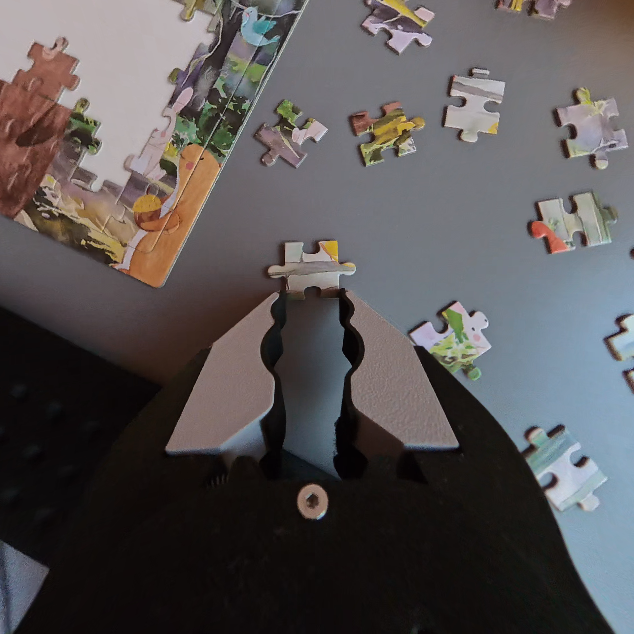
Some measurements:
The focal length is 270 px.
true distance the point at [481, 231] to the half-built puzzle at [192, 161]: 18 cm
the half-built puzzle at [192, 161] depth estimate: 16 cm
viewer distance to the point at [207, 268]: 16 cm
